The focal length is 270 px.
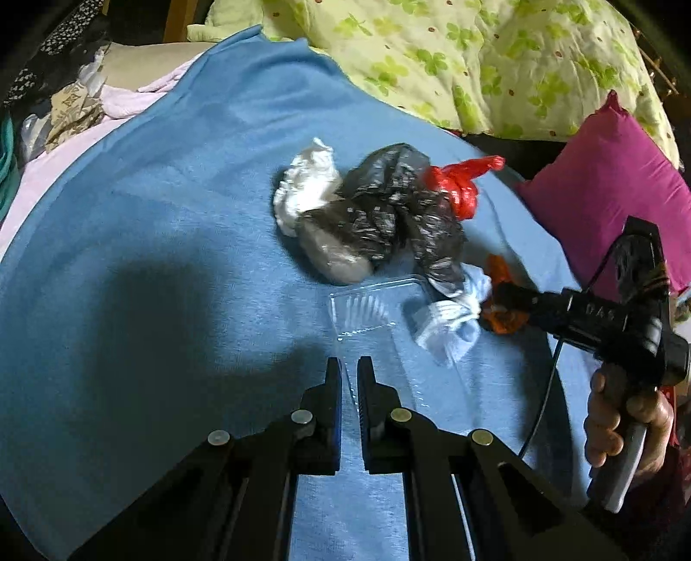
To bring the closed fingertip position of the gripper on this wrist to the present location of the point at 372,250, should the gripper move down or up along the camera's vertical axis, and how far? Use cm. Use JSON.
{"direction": "up", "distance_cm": 6.3}

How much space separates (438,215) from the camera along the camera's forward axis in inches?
6.37

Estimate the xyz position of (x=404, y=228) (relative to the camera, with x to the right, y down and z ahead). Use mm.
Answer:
(37, -43, 159)

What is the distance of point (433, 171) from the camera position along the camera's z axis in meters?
0.220

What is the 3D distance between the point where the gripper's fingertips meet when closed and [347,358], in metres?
0.022

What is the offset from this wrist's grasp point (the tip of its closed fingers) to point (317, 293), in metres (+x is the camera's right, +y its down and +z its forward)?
(-0.017, -0.037, 0.040)

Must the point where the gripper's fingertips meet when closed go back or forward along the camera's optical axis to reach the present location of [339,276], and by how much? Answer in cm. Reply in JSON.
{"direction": "forward", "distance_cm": 3.1}

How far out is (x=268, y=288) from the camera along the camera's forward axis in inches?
6.26

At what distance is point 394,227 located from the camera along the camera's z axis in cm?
16.0

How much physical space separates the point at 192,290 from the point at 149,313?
0.100 feet

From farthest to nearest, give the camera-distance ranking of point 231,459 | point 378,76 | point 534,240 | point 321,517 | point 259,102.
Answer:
point 378,76 > point 534,240 > point 259,102 > point 321,517 > point 231,459

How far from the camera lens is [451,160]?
38.0 centimetres

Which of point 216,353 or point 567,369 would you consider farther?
point 567,369

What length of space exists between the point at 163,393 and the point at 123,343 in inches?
1.49

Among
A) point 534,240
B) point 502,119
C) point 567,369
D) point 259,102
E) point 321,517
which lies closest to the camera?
point 321,517

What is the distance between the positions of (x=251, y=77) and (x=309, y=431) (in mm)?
452

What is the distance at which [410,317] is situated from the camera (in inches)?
7.09

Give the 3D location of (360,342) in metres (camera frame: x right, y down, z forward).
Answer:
(0.009, 0.028, 0.160)

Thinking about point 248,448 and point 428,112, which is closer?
point 248,448

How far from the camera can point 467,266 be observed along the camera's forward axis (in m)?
0.179

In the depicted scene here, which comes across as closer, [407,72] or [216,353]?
[216,353]

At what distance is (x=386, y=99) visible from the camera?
1.713 ft

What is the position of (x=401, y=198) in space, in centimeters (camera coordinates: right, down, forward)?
(3.7, -6.5, 16.3)

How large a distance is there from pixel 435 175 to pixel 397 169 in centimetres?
7.5

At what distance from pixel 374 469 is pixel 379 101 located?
0.612 m

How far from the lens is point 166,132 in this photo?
203mm

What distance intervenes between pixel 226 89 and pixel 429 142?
1.137 feet
